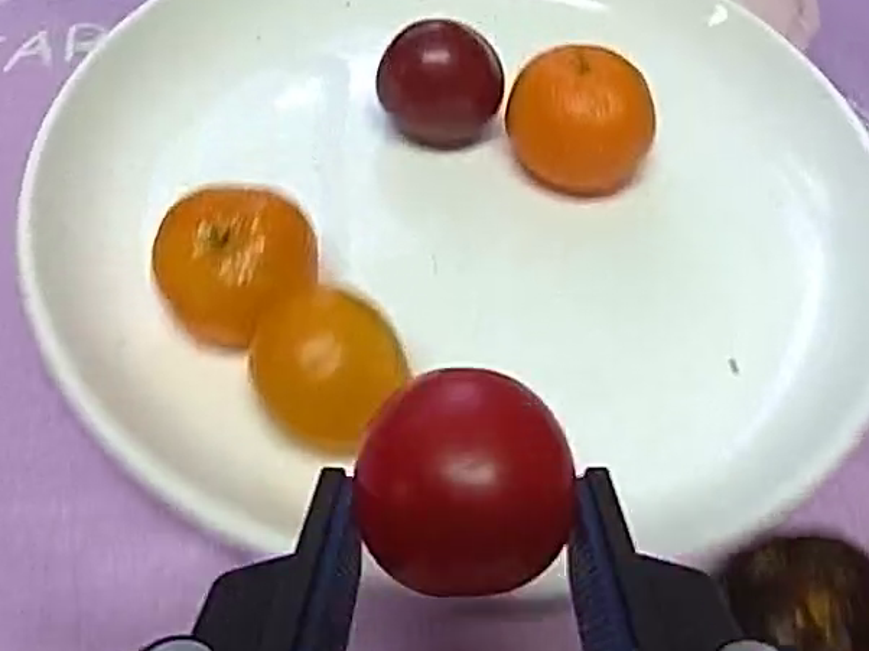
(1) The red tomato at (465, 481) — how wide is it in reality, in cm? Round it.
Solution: about 3 cm
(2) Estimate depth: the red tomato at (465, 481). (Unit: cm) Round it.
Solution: about 10 cm
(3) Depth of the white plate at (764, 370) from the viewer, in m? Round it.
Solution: about 0.23 m
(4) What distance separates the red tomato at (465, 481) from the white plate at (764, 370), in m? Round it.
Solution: about 0.15 m
